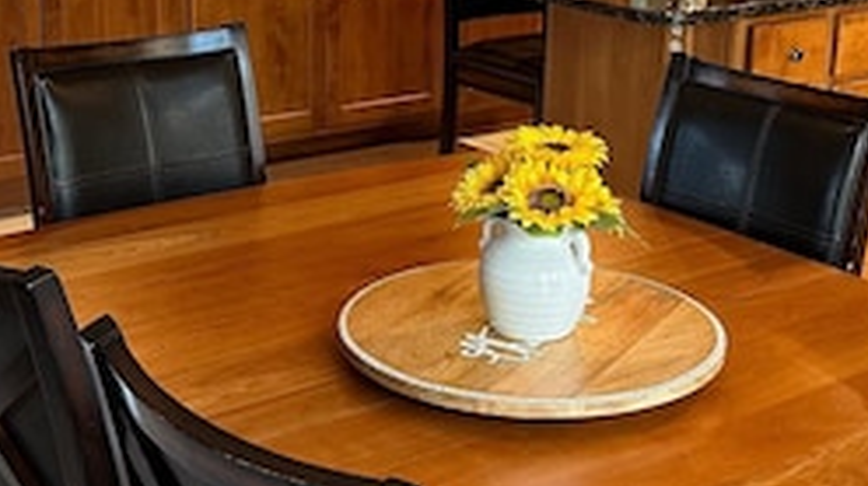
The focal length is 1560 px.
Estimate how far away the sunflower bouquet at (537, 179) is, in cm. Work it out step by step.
Opposite edges: (450, 202), (611, 188)
True size ≈ 18.7 cm
Size in pixels = √((611 - 450)² + (202 - 188)²) = 162 px
Distance = focal length · true size / size in pixels = 1560 · 18.7 / 162 = 180.1 cm
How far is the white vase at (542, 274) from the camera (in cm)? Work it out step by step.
Opposite edges: (517, 223), (518, 346)
True size ≈ 14.3 cm
Size in pixels = √((518 - 517)² + (346 - 223)²) = 123 px
Distance = focal length · true size / size in pixels = 1560 · 14.3 / 123 = 181.4 cm
